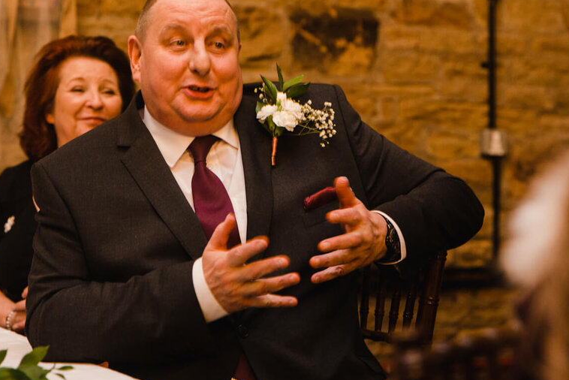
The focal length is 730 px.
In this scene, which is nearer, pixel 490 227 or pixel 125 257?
pixel 125 257

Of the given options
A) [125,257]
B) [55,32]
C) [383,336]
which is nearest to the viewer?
[125,257]

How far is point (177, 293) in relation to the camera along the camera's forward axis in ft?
5.42

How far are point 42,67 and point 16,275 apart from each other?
839 millimetres

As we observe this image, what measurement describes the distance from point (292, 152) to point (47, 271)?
740 mm

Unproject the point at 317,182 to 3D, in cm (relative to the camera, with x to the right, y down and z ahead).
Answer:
(9, -2, 204)

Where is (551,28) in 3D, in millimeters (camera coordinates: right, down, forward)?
(1484, -896, 4129)

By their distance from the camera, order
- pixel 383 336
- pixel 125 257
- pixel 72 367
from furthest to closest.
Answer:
pixel 383 336, pixel 125 257, pixel 72 367

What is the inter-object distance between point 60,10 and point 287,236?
200cm

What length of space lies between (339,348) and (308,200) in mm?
390

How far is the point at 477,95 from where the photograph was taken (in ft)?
13.2

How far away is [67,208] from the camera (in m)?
1.85

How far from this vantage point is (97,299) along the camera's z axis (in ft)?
5.57

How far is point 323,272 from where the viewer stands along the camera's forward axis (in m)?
1.85

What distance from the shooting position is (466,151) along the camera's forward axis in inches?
157

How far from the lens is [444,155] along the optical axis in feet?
13.0

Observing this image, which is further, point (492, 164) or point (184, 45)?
point (492, 164)

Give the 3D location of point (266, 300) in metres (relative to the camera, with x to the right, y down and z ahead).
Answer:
(-0.04, 0.25, 1.67)

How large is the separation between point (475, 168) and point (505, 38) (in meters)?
0.73

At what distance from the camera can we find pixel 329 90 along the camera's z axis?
226cm

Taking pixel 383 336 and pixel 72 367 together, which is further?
pixel 383 336

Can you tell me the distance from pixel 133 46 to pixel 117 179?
20.0 inches

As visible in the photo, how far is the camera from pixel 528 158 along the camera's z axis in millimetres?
4082
